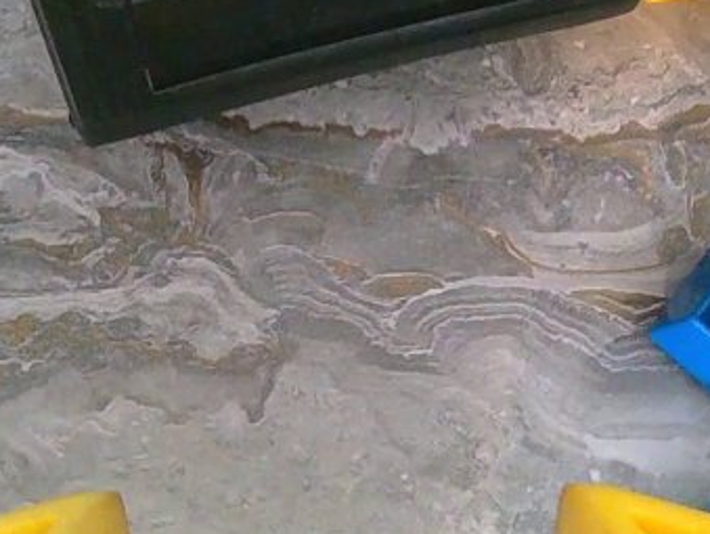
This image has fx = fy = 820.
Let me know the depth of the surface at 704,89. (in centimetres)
about 20.4 centimetres

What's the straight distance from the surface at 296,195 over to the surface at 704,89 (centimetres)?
about 10.6 centimetres

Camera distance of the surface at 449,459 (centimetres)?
about 17.5 centimetres

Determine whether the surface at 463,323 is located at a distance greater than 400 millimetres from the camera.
no

